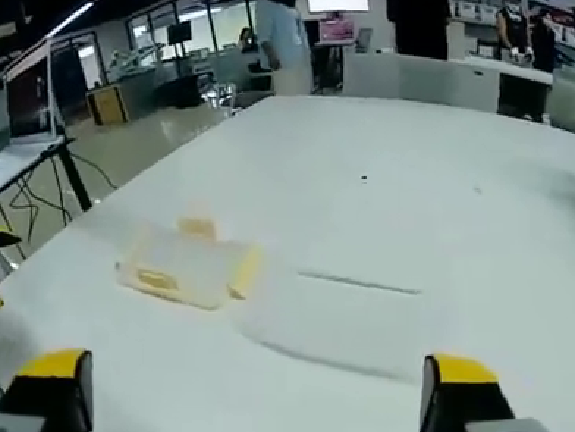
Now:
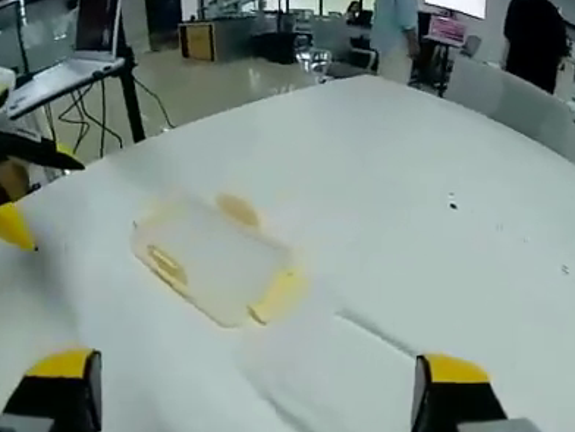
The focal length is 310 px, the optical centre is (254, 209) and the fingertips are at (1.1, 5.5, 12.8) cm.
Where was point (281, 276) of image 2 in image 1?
[249, 263]
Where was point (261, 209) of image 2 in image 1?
[216, 221]
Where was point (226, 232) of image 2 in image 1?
[195, 245]
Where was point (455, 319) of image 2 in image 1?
[396, 253]
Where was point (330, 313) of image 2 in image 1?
[296, 275]
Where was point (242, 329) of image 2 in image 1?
[227, 307]
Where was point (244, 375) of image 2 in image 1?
[239, 334]
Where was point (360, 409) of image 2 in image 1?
[339, 330]
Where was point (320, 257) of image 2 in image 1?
[275, 242]
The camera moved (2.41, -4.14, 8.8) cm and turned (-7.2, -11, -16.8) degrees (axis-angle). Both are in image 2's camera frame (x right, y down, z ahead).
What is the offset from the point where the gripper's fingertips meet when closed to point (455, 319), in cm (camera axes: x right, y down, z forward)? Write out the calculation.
Same point in image 1: (396, 253)
Lens distortion: too large to triangulate
Depth ≈ 24.2 cm
Right of the camera ≈ 19.6 cm
Down from the camera ≈ 10.8 cm
Offset = (right, down, depth) − fingertips = (19.6, 10.8, 24.2) − (1.1, 5.5, 12.8) = (18.5, 5.3, 11.4) cm
Between the fingers? no
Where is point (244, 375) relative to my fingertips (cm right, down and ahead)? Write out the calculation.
Same point in image 1: (239, 334)
Lens distortion: too large to triangulate
Depth ≈ 22.1 cm
Right of the camera ≈ -0.8 cm
Down from the camera ≈ 13.2 cm
Offset = (right, down, depth) − fingertips = (-0.8, 13.2, 22.1) − (1.1, 5.5, 12.8) = (-1.9, 7.7, 9.3) cm
Between the fingers? no
